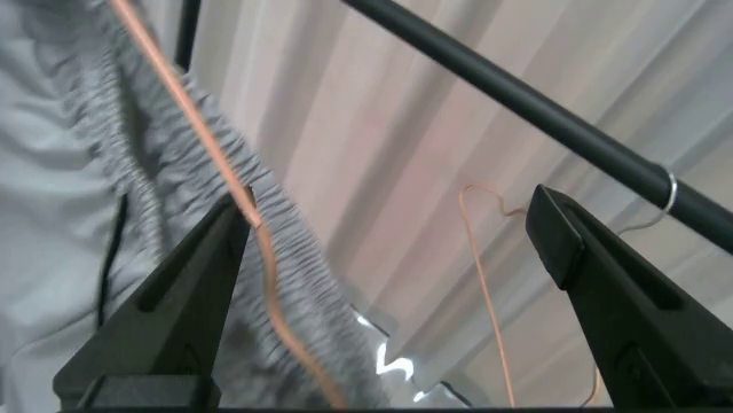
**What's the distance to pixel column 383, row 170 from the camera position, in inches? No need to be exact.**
47 in

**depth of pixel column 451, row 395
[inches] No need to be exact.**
54 in

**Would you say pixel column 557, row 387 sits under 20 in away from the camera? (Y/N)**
N

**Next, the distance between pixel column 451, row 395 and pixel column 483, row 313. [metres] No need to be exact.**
0.44 m

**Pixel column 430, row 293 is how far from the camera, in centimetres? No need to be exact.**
126 cm

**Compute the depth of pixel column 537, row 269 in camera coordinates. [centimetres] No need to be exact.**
99 cm

